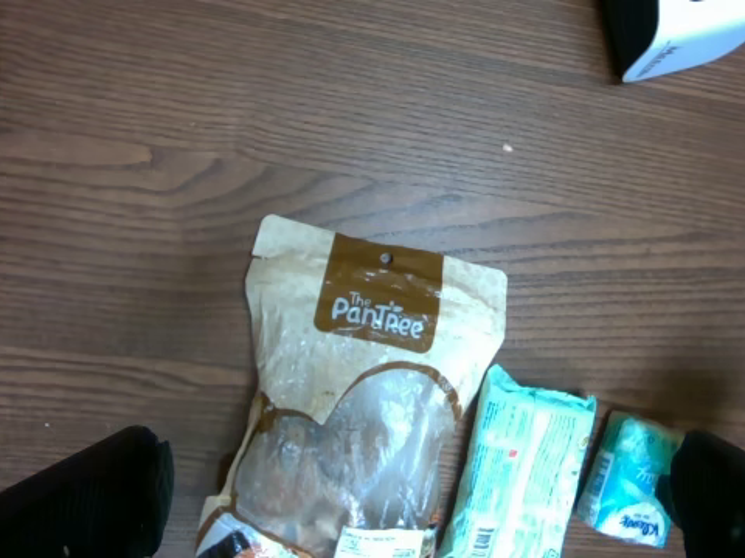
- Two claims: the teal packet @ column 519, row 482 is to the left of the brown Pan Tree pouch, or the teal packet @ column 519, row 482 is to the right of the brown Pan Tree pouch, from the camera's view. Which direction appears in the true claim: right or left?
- Right
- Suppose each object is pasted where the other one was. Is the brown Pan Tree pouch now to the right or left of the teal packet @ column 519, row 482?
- Right
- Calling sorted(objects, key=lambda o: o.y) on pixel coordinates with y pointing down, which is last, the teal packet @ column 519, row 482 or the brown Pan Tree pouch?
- The teal packet
